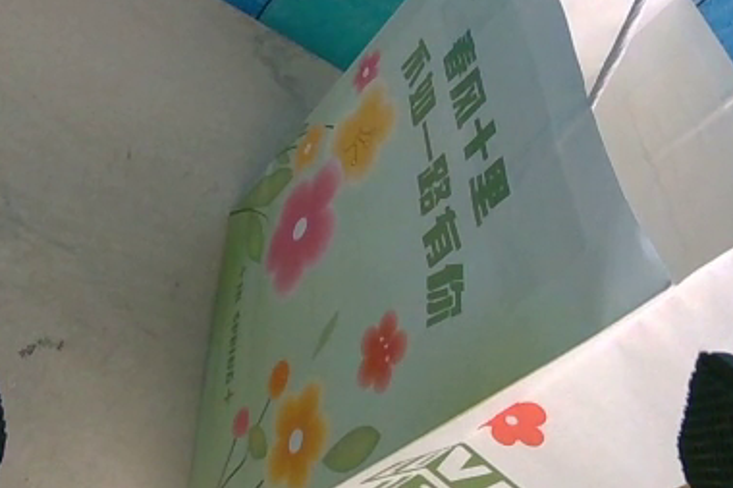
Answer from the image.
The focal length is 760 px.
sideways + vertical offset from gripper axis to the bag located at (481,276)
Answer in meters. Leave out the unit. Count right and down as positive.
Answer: 0.04, 0.07
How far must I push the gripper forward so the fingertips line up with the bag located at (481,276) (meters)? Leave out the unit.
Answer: 0.12
